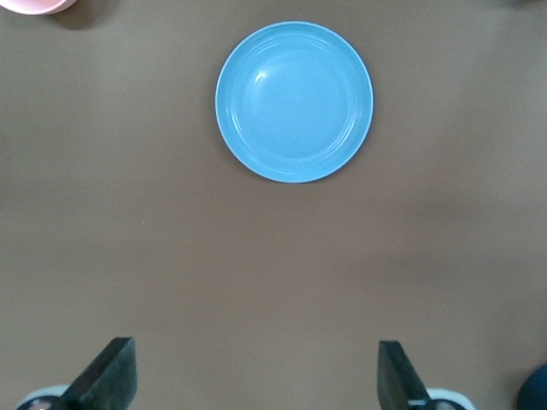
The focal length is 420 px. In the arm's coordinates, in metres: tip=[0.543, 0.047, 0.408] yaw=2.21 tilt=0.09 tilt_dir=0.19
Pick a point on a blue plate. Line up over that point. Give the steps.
Blue plate: pixel (295, 103)
Where the gripper would land: (289, 183)
Gap right in the picture ≈ 0.010 m
Gap up in the picture ≈ 0.107 m
Picture right, in the arm's axes = (cos(yaw), sin(yaw)) = (cos(2.21), sin(2.21)) = (-0.597, 0.803)
Picture up, in the arm's axes = (-sin(yaw), cos(yaw)) = (-0.803, -0.597)
Move = gap right × picture right + gap up × picture up = 0.010 × (-0.597, 0.803) + 0.107 × (-0.803, -0.597) = (-0.092, -0.056) m
Target = tip + move = (0.543, 0.047) + (-0.092, -0.056) = (0.451, -0.009) m
Length of the move = √((-0.092)² + (-0.056)²) = 0.108 m
Lined up before moving (within 0.02 m)? 0.108 ≥ 0.02, so no
